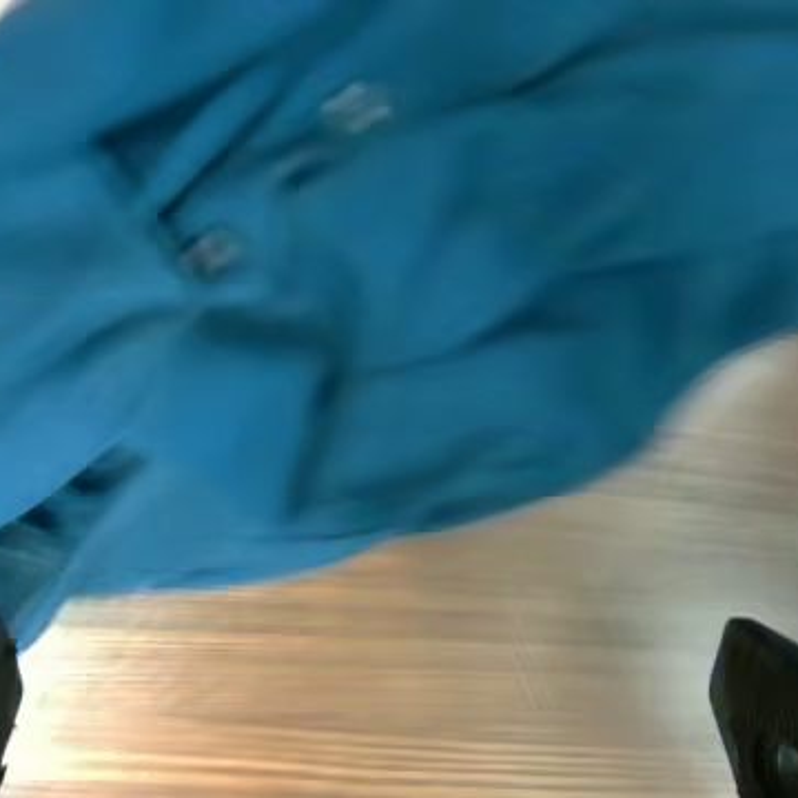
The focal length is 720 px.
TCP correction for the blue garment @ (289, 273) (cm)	left: 2.3, then up: 1.3
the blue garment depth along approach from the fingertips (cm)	13.3
